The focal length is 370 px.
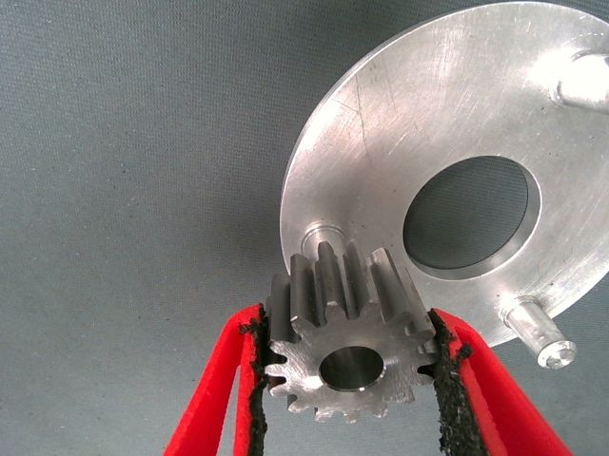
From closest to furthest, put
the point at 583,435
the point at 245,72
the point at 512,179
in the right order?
the point at 245,72 → the point at 512,179 → the point at 583,435

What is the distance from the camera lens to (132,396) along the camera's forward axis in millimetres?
171

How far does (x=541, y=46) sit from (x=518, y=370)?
152 millimetres

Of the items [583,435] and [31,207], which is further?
[583,435]

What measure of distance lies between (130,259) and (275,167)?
65 millimetres

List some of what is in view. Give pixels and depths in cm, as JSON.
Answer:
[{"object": "gear", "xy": [347, 356], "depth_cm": 9.0}]

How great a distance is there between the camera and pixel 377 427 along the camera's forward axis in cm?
19.9

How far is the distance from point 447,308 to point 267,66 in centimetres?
11.6

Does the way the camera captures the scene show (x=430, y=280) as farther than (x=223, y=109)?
Yes

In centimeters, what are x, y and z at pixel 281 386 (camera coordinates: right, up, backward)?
(-0.7, -3.7, -8.8)

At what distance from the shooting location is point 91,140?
4.52 inches

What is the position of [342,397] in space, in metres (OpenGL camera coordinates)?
(0.008, -0.041, -0.090)

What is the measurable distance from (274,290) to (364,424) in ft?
0.467

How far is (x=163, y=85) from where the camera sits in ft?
0.357

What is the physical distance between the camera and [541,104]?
0.117m

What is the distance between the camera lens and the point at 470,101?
115mm

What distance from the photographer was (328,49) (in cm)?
10.8

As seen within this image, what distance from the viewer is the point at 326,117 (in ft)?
0.373
